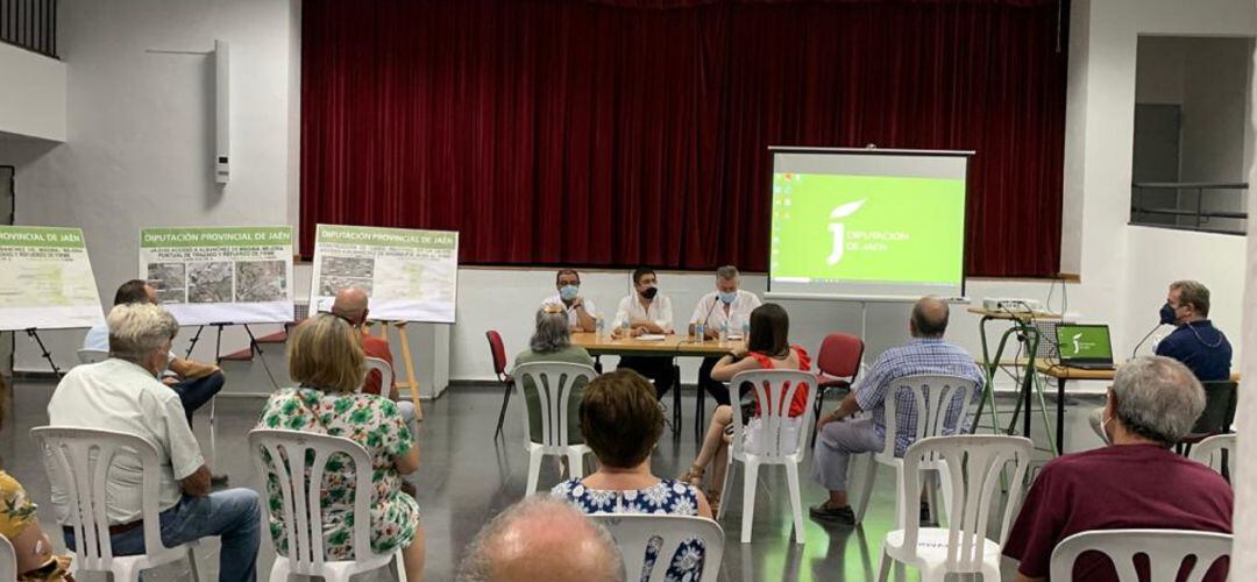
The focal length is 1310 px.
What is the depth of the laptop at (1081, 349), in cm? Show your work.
Opposite edges: (1056, 346), (1112, 346)
Physical span ≈ 31.4 cm
Span in the image = 1112 - 1056 = 56 px
Depth = focal length · physical span / span in the image = 1310 · 31.4 / 56 = 734.5 cm
